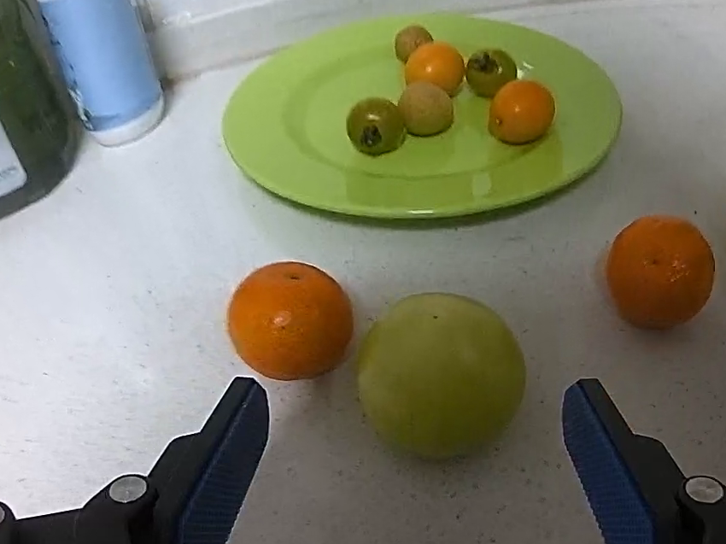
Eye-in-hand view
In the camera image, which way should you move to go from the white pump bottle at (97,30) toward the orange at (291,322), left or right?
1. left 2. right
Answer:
2
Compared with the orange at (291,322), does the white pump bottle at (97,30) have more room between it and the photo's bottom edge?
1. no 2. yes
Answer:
2
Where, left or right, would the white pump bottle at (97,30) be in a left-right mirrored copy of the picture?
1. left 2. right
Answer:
2
